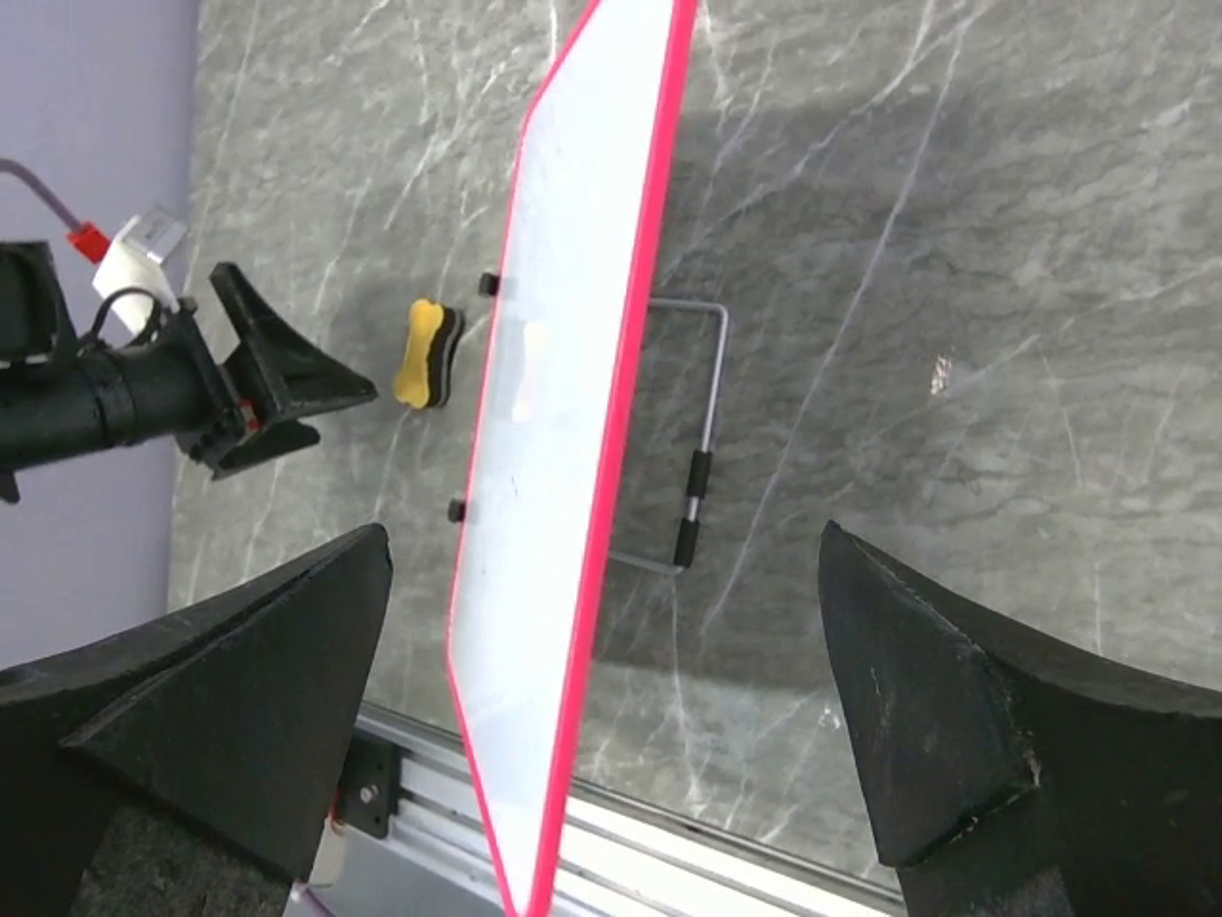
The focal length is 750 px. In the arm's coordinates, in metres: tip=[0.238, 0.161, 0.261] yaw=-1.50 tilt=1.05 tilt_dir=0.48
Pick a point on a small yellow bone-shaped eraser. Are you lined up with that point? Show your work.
Small yellow bone-shaped eraser: at (428, 354)
Where the gripper would land, going straight down: (924, 516)
Error right in the image ≈ -0.318 m
Error up in the image ≈ 0.106 m
Image right, in the arm's axes = (cos(yaw), sin(yaw)) = (cos(-1.50), sin(-1.50)) = (0.071, -0.997)
Image up, in the arm's axes = (-sin(yaw), cos(yaw)) = (0.997, 0.071)
Move = error right × image right + error up × image up = -0.318 × (0.071, -0.997) + 0.106 × (0.997, 0.071) = (0.083, 0.325) m
Goal = tip + move = (0.238, 0.161) + (0.083, 0.325) = (0.321, 0.486) m
Length of the move = √(0.083² + 0.325²) = 0.335 m
Lined up (within 0.02 m)? 0.335 ≥ 0.02, so no
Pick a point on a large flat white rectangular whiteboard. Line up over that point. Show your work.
Large flat white rectangular whiteboard: at (554, 440)
Where the gripper would land, going straight down: (924, 516)
Error right in the image ≈ -0.091 m
Error up in the image ≈ 0.031 m
Image right, in the arm's axes = (cos(yaw), sin(yaw)) = (cos(-1.50), sin(-1.50)) = (0.071, -0.997)
Image up, in the arm's axes = (-sin(yaw), cos(yaw)) = (0.997, 0.071)
Move = error right × image right + error up × image up = -0.091 × (0.071, -0.997) + 0.031 × (0.997, 0.071) = (0.024, 0.093) m
Goal = tip + move = (0.238, 0.161) + (0.024, 0.093) = (0.262, 0.254) m
Length of the move = √(0.024² + 0.093²) = 0.096 m
Lined up to begin with (within 0.02 m)? 0.096 ≥ 0.02, so no
